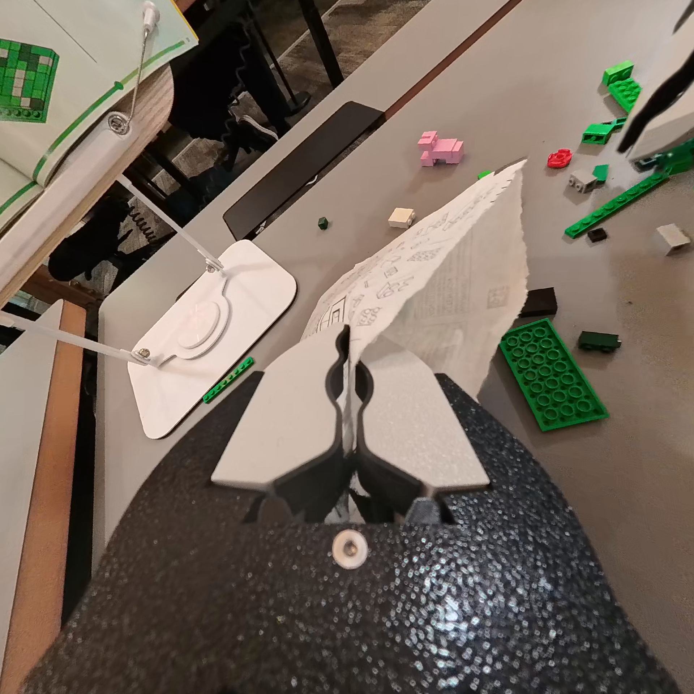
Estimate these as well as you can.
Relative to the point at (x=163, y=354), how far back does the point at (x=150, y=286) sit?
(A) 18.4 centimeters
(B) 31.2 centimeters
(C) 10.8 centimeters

C

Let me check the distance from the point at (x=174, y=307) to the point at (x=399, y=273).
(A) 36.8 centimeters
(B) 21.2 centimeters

A

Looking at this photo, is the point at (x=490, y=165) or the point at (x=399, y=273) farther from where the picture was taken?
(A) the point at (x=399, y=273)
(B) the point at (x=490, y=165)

B

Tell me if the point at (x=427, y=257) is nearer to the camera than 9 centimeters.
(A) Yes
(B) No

B

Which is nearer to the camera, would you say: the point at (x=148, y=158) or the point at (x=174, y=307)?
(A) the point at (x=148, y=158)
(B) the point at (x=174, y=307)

B

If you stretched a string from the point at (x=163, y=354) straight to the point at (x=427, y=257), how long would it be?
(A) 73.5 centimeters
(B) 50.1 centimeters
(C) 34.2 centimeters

C

